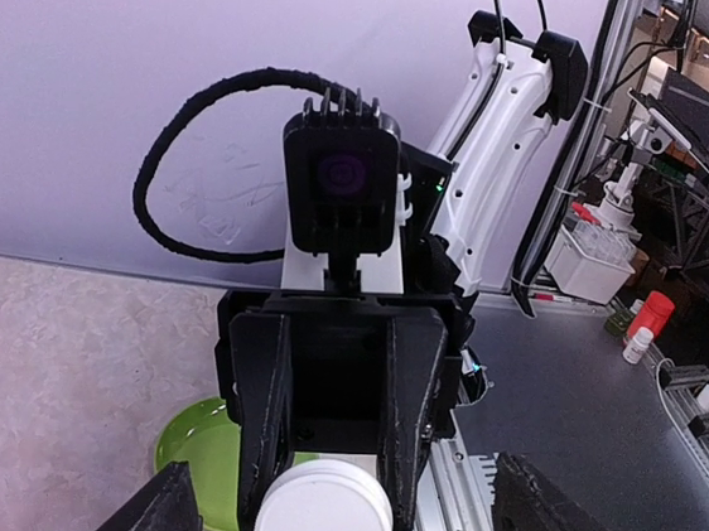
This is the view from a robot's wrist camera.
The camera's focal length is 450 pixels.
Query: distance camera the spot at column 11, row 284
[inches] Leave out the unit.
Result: 18.9
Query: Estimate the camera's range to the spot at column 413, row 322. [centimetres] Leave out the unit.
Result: 15.4
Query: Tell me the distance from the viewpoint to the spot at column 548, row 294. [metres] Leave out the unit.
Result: 0.777
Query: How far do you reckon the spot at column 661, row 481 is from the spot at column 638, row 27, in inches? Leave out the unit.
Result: 24.8
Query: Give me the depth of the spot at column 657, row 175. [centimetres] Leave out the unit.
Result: 319.8
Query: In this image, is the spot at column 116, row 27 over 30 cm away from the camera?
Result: Yep.
